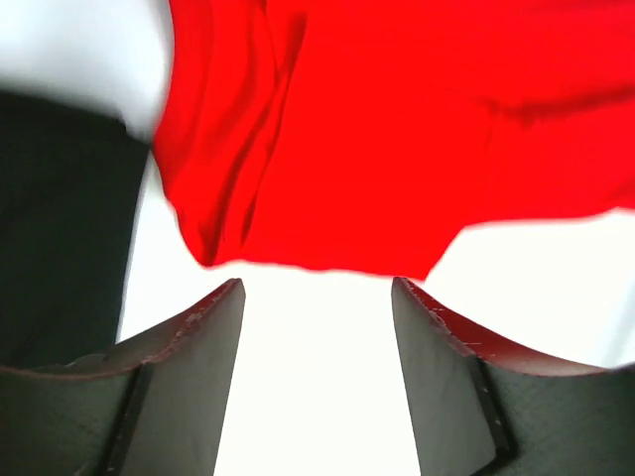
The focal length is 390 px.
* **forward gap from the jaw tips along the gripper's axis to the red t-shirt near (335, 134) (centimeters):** 12.7
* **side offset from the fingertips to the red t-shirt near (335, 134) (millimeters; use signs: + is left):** -12
